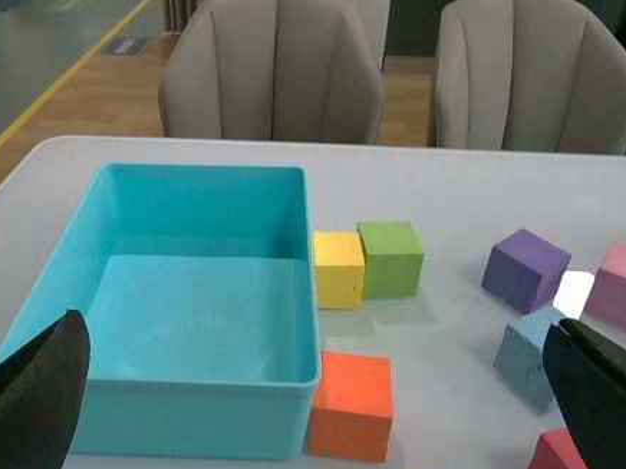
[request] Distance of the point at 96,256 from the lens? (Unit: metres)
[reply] Approximately 0.611 metres.
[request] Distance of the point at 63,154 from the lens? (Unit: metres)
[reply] Approximately 0.890 metres.
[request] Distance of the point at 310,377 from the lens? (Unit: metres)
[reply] Approximately 0.431 metres.
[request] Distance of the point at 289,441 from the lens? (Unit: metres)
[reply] Approximately 0.443 metres.
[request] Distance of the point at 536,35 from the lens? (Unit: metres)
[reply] Approximately 1.158 metres.
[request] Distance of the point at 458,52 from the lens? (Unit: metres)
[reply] Approximately 1.153 metres.
